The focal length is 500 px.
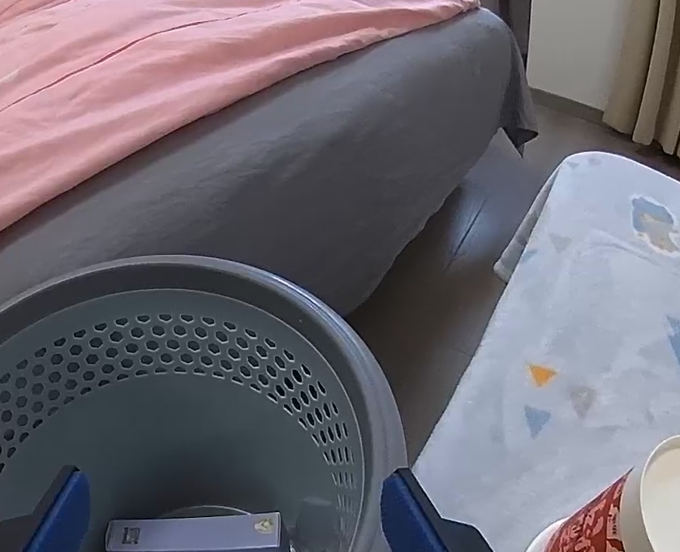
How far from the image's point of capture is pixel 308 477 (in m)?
0.305

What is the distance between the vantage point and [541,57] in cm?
171.9

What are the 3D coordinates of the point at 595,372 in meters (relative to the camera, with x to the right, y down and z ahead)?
(0.142, 0.046, 0.245)

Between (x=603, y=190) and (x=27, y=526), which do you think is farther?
(x=603, y=190)

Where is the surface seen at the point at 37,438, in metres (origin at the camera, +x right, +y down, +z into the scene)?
(-0.203, 0.108, 0.279)

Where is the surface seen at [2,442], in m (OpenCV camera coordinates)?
(-0.215, 0.103, 0.253)

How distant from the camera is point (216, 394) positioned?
0.326 meters

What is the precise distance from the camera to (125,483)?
0.350 m

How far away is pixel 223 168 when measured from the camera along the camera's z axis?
0.392 m

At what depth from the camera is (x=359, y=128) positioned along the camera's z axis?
0.521 metres

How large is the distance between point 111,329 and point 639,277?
36.4cm

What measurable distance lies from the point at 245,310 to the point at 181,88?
0.244 metres

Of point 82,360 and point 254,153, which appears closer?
point 82,360

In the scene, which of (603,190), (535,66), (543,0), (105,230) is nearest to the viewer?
(105,230)

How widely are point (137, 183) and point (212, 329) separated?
0.136 m

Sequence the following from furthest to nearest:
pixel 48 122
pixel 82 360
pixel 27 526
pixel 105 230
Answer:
pixel 48 122 → pixel 105 230 → pixel 82 360 → pixel 27 526

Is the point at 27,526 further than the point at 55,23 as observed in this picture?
No

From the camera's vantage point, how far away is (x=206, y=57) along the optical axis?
451 millimetres

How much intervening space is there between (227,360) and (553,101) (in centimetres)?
191.5

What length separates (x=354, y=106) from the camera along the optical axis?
0.519 meters

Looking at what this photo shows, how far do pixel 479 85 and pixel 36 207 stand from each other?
770mm

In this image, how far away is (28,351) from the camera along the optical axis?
0.864 feet

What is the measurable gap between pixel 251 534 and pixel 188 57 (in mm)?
437
